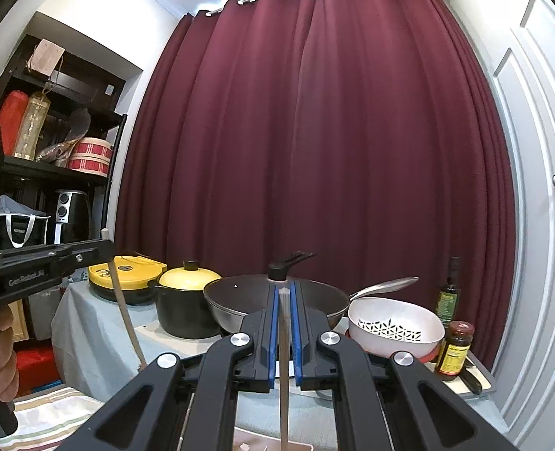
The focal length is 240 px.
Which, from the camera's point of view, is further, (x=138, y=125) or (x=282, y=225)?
(x=138, y=125)

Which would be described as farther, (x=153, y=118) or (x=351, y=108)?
(x=153, y=118)

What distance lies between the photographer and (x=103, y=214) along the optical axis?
0.935 meters

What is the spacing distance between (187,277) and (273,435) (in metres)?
0.435

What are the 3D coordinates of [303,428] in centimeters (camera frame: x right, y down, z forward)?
(4.3, 35.8, 30.0)

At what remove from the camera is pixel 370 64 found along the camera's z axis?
77.4cm

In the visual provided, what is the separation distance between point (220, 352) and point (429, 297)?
35.24 inches

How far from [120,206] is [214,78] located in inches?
32.87

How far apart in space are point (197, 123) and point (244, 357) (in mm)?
1159

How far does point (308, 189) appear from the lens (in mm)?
843

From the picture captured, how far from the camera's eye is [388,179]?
2.497 feet

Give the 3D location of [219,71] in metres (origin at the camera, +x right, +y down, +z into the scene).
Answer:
(-0.309, -0.813, 1.019)

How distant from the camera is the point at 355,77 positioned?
790 millimetres

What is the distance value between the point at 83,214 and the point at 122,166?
1.179ft

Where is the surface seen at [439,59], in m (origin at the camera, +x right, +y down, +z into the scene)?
(0.650, -0.687, 0.605)

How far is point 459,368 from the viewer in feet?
1.057

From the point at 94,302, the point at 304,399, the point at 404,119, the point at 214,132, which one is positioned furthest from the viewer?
the point at 214,132

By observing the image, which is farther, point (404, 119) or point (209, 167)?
point (209, 167)

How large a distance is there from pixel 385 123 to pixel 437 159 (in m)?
0.239

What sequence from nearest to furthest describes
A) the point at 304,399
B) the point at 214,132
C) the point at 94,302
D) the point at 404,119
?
the point at 304,399, the point at 94,302, the point at 404,119, the point at 214,132

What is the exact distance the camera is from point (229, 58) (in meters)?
1.027

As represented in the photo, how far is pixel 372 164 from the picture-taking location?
2.581 ft

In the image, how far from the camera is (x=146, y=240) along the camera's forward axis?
3.596 feet
